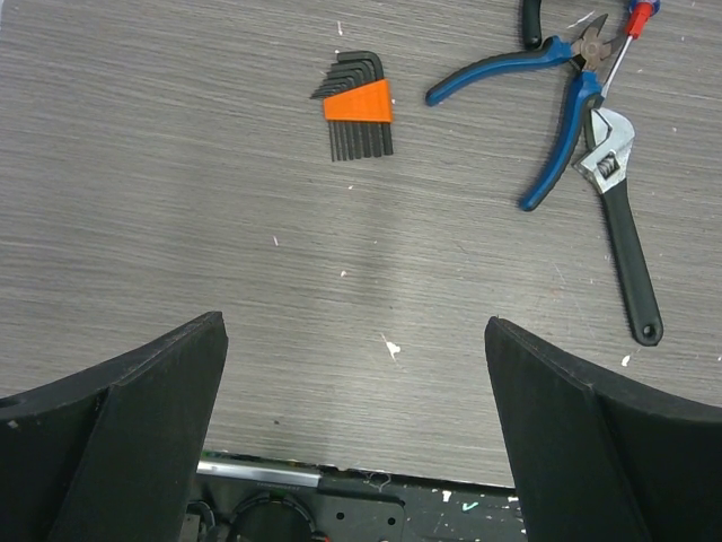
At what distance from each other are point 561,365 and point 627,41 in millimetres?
340

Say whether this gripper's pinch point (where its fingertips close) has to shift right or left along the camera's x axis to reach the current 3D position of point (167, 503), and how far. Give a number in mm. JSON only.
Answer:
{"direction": "left", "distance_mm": 44}

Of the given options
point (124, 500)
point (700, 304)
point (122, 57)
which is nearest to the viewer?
point (124, 500)

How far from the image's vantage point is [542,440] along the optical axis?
0.103 m

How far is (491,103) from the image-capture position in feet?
1.111

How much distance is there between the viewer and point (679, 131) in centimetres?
34.8

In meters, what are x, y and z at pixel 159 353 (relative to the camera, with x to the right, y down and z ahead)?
(-0.047, 0.019, 0.103)

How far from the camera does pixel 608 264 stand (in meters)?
0.350

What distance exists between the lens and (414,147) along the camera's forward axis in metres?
0.338

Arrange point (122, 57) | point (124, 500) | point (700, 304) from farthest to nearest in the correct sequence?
point (700, 304), point (122, 57), point (124, 500)

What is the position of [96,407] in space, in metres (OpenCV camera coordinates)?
(-0.046, 0.023, 0.076)

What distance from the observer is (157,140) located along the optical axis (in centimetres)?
32.8

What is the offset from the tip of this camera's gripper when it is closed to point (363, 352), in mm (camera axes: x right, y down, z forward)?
(4, 45, 194)

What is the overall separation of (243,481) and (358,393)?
0.364ft

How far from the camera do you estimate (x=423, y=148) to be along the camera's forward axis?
1.109 ft

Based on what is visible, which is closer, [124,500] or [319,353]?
[124,500]

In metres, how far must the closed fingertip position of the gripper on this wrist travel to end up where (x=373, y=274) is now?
0.193

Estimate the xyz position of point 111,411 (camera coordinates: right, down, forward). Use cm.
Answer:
(-4.6, 2.5, 8.0)

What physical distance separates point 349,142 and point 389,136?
0.102ft

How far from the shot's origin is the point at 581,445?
0.085 meters

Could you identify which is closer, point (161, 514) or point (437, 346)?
point (161, 514)

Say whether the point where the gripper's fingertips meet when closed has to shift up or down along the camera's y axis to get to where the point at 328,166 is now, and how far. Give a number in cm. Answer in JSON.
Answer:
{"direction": "up", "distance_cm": 9.7}

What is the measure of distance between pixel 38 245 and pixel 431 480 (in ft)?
1.155

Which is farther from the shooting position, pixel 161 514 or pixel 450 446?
pixel 450 446

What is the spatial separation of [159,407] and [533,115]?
1.105ft

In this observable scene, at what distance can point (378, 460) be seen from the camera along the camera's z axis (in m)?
0.349

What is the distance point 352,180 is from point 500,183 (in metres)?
0.115
